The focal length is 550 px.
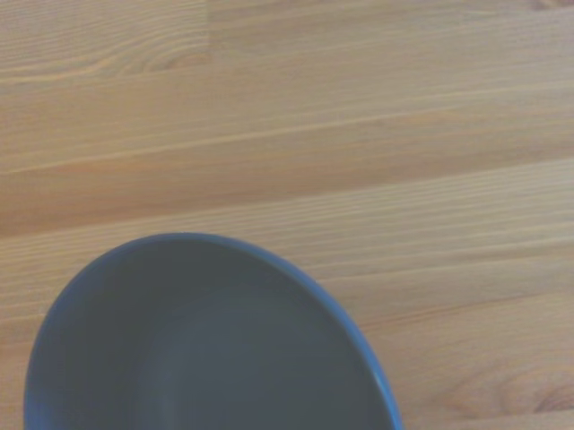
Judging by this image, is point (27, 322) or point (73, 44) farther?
point (73, 44)

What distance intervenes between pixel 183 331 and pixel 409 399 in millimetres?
94

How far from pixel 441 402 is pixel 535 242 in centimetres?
7.9

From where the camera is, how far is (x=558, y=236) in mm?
236

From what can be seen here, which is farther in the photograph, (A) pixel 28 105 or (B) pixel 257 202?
(A) pixel 28 105

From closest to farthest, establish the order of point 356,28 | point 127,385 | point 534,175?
point 127,385 → point 534,175 → point 356,28

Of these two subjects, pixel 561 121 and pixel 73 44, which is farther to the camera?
pixel 73 44

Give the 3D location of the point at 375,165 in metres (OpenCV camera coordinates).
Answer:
(0.042, -0.025, 0.257)

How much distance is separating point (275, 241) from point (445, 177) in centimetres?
8.2

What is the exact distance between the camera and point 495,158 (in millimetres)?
251

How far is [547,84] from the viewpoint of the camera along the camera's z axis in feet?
0.85

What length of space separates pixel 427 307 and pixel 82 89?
20.4 centimetres

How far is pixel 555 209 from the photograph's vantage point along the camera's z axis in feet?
0.79

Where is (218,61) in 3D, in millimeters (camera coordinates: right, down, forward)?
(-35, -81, 286)

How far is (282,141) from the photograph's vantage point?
0.27m

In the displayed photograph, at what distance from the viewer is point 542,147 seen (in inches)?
9.86

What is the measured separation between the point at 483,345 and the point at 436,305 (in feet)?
0.08

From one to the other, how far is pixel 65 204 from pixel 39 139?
0.04 metres

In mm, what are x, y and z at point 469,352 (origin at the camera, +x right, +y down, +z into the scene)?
(75, 55, 226)

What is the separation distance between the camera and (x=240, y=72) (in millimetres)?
282

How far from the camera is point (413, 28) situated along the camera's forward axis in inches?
10.96

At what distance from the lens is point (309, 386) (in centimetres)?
20.7

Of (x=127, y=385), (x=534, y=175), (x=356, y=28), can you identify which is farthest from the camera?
(x=356, y=28)
